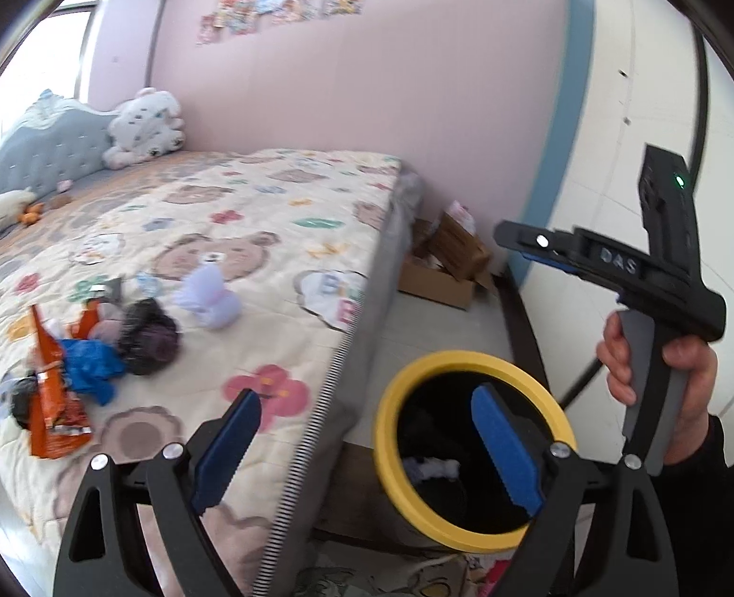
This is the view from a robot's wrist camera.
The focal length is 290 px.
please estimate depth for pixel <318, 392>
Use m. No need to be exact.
0.3
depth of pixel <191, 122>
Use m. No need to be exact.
1.6
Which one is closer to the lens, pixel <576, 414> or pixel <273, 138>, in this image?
pixel <576, 414>
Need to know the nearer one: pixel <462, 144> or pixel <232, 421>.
pixel <232, 421>
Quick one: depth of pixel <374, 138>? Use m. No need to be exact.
1.5
